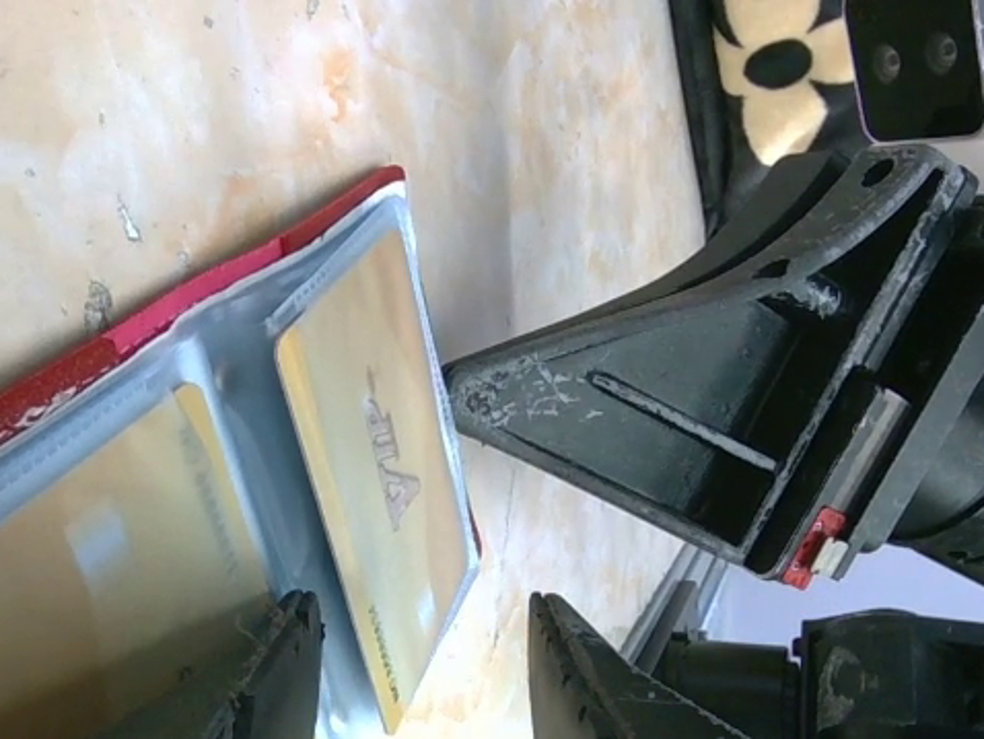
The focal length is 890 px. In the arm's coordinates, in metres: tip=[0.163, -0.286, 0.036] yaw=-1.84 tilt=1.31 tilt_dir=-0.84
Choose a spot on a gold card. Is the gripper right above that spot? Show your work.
Gold card: pixel (106, 591)
Going straight down, the gripper lands at: (275, 605)
Offset right in the picture ≈ -0.050 m
Offset up in the picture ≈ 0.004 m
Picture right, in the arm's axes = (cos(yaw), sin(yaw)) = (cos(-1.84), sin(-1.84)) = (-0.266, -0.964)
Picture up, in the arm's axes = (-sin(yaw), cos(yaw)) = (0.964, -0.266)
Move = offset right × picture right + offset up × picture up = -0.050 × (-0.266, -0.964) + 0.004 × (0.964, -0.266) = (0.017, 0.047) m
Target = tip + move = (0.163, -0.286) + (0.017, 0.047) = (0.180, -0.239) m
Distance to move = √(0.017² + 0.047²) = 0.050 m
Lined up (within 0.02 m)? 0.050 ≥ 0.02, so no
